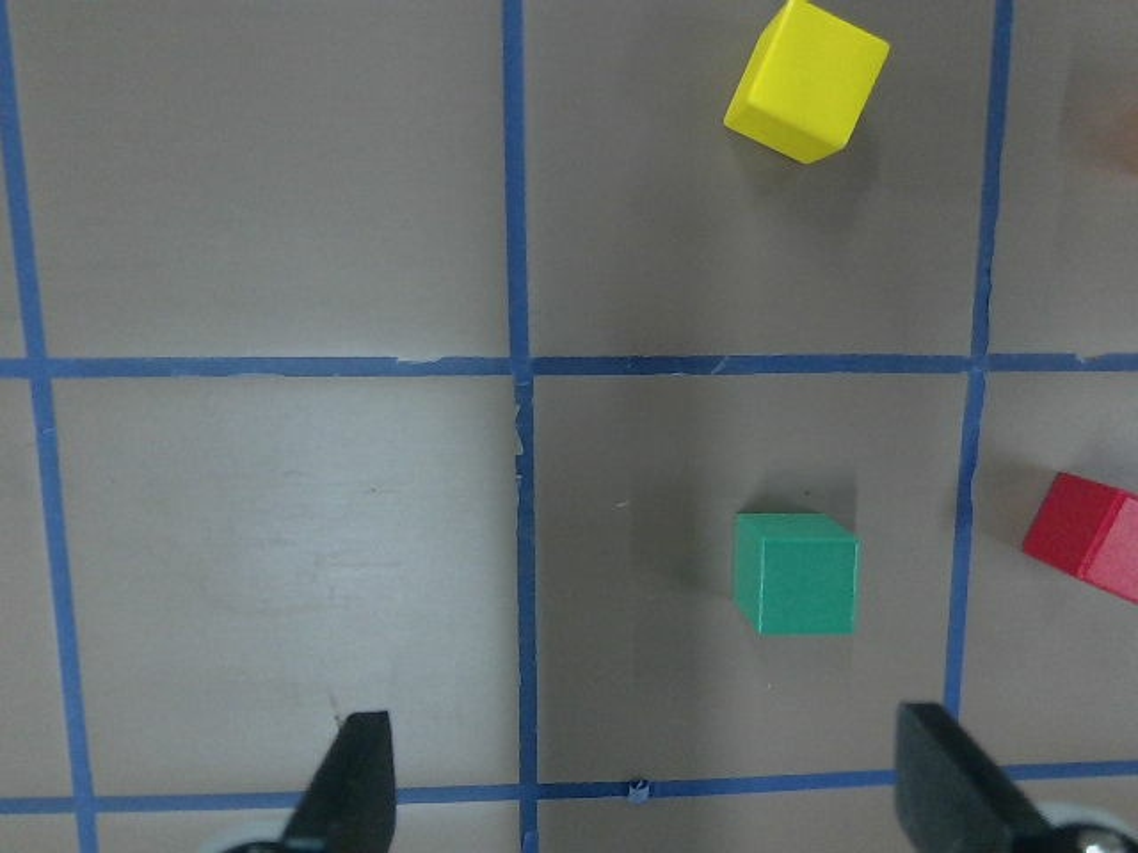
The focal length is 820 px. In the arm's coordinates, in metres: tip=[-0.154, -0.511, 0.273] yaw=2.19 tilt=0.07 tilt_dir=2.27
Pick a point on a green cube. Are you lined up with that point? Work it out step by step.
Green cube: at (795, 560)
Spot straight below the gripper: (564, 483)
Gap right in the image ≈ 0.107 m
Gap up in the image ≈ -0.032 m
Image right, in the arm's axes = (cos(yaw), sin(yaw)) = (cos(2.19), sin(2.19)) = (-0.580, 0.814)
Image up, in the arm's axes = (-sin(yaw), cos(yaw)) = (-0.814, -0.580)
Move = gap right × image right + gap up × image up = 0.107 × (-0.580, 0.814) + (-0.032) × (-0.814, -0.580) = (-0.036, 0.106) m
Target = tip + move = (-0.154, -0.511) + (-0.036, 0.106) = (-0.190, -0.405) m
Distance to move = √((-0.036)² + 0.106²) = 0.112 m
Lined up (within 0.02 m)? 0.112 ≥ 0.02, so no
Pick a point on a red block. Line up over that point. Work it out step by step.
Red block: at (1085, 532)
Spot straight below the gripper: (564, 483)
Gap right in the image ≈ 0.260 m
Gap up in the image ≈ -0.026 m
Image right, in the arm's axes = (cos(yaw), sin(yaw)) = (cos(2.19), sin(2.19)) = (-0.580, 0.814)
Image up, in the arm's axes = (-sin(yaw), cos(yaw)) = (-0.814, -0.580)
Move = gap right × image right + gap up × image up = 0.260 × (-0.580, 0.814) + (-0.026) × (-0.814, -0.580) = (-0.130, 0.227) m
Target = tip + move = (-0.154, -0.511) + (-0.130, 0.227) = (-0.284, -0.284) m
Distance to move = √((-0.130)² + 0.227²) = 0.262 m
Lined up already (within 0.02 m)? 0.262 ≥ 0.02, so no
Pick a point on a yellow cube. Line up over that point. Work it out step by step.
Yellow cube: at (811, 71)
Spot straight below the gripper: (564, 483)
Gap right in the image ≈ 0.109 m
Gap up in the image ≈ 0.190 m
Image right, in the arm's axes = (cos(yaw), sin(yaw)) = (cos(2.19), sin(2.19)) = (-0.580, 0.814)
Image up, in the arm's axes = (-sin(yaw), cos(yaw)) = (-0.814, -0.580)
Move = gap right × image right + gap up × image up = 0.109 × (-0.580, 0.814) + 0.190 × (-0.814, -0.580) = (-0.218, -0.021) m
Target = tip + move = (-0.154, -0.511) + (-0.218, -0.021) = (-0.372, -0.532) m
Distance to move = √((-0.218)² + (-0.021)²) = 0.219 m
Lined up already (within 0.02 m)? 0.219 ≥ 0.02, so no
